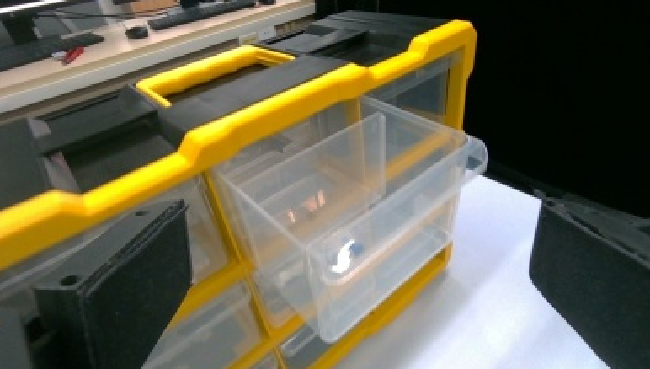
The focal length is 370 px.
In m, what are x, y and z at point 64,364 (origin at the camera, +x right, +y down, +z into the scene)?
(-0.043, 0.029, 0.058)

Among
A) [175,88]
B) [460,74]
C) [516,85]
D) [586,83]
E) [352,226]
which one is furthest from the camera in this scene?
[516,85]

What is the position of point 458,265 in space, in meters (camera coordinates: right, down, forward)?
(0.180, 0.109, 0.491)

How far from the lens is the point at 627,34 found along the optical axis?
2.941ft

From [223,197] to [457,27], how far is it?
0.759 ft

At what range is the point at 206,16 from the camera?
1514mm

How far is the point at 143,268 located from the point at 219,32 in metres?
1.47

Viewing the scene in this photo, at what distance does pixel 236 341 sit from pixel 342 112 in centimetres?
19.7

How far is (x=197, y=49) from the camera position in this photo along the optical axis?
134.5 cm

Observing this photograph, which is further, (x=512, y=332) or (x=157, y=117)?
(x=512, y=332)

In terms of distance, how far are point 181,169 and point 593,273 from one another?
0.578 feet

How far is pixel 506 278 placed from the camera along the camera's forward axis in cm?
46.4

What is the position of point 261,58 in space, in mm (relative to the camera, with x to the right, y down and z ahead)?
(-56, -111, 324)

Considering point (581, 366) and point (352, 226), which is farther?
point (581, 366)

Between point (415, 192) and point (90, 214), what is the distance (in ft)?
0.50

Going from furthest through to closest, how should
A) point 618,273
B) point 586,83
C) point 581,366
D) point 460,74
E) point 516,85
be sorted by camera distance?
1. point 516,85
2. point 586,83
3. point 581,366
4. point 460,74
5. point 618,273

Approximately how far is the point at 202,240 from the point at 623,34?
1.12 meters

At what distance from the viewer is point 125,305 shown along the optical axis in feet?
0.22

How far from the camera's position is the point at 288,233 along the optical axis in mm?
159

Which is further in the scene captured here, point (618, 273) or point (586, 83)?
point (586, 83)

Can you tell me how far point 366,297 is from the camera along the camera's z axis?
0.20 m

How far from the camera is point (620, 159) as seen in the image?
1.08 metres

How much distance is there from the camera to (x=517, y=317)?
42.1 cm
